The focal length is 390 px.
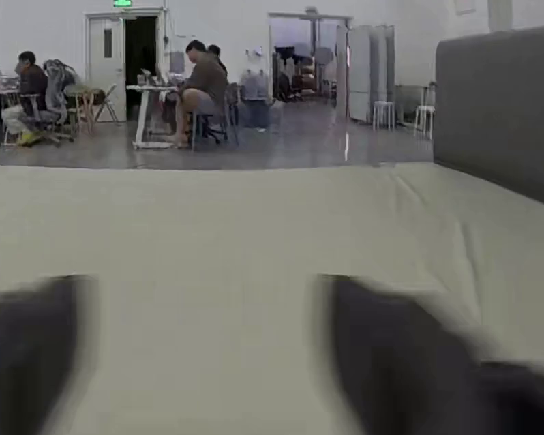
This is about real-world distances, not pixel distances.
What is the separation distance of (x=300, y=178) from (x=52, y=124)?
4105 mm

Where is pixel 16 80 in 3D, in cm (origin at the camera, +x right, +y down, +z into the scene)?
(-332.8, -164.1, 406.5)

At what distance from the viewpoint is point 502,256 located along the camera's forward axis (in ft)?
2.485

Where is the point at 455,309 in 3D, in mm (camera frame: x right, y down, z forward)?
(298, 163, 600)

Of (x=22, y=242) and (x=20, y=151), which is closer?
(x=22, y=242)

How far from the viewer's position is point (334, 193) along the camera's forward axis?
1.208m

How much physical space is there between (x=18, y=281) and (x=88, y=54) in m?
6.912

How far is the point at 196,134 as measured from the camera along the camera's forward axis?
15.403 feet

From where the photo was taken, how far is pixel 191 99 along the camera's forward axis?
396.1cm

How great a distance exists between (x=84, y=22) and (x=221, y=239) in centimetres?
690.2

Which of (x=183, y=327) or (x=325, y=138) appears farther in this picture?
(x=325, y=138)

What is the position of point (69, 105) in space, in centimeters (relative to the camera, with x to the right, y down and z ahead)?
(-267.3, -140.2, 450.4)

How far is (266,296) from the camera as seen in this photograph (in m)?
0.652

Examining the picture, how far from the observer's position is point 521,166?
1.108 m

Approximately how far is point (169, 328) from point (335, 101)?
325.54 inches

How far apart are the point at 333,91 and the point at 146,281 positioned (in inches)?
320.37

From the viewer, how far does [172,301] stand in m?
0.612

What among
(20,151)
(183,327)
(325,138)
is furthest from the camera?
(325,138)

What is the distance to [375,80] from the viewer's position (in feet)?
21.570

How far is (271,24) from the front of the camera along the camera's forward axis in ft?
21.991

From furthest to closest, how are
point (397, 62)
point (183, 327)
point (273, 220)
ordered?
point (397, 62) > point (273, 220) > point (183, 327)

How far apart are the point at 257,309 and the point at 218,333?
8.7 centimetres

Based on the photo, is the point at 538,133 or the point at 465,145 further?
the point at 465,145
